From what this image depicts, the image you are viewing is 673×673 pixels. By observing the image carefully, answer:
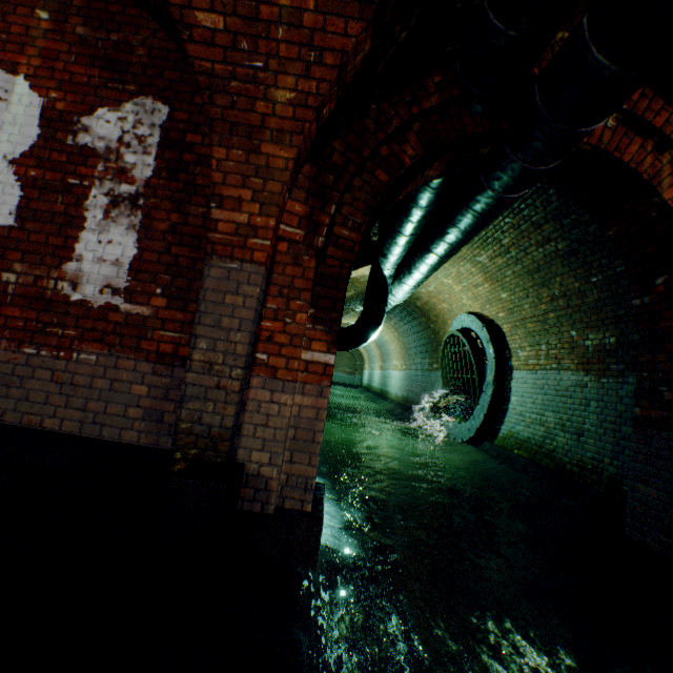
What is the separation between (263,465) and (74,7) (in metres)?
4.38

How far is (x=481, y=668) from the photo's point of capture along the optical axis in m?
2.17

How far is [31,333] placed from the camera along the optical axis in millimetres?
2744

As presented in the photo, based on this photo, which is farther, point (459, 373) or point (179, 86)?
point (459, 373)

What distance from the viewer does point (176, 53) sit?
3.02m

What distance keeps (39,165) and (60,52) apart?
1074mm

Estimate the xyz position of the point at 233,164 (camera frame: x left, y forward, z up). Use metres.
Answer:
(0.80, 2.64, 1.35)

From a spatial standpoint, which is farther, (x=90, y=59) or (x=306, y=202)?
(x=90, y=59)

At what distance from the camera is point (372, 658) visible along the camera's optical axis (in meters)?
1.94

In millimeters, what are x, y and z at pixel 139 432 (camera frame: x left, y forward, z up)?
(1578, 2693, -770)

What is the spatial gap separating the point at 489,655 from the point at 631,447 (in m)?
2.56

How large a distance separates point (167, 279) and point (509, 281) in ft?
21.0

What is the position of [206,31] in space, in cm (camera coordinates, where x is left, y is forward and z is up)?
(93, 240, 218)

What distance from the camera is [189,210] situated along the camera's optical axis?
9.46ft

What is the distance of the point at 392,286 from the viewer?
8.54 m

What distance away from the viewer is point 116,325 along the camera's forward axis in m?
2.77

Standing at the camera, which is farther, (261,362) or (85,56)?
(85,56)

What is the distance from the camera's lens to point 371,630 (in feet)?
7.07

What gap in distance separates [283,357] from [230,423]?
2.08 ft

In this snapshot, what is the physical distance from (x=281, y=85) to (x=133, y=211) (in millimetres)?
1592

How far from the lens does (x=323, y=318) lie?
9.46 feet

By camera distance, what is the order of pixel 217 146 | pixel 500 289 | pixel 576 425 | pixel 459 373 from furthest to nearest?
pixel 459 373 → pixel 500 289 → pixel 576 425 → pixel 217 146

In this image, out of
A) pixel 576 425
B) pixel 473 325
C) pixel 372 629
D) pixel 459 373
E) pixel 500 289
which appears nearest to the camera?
pixel 372 629
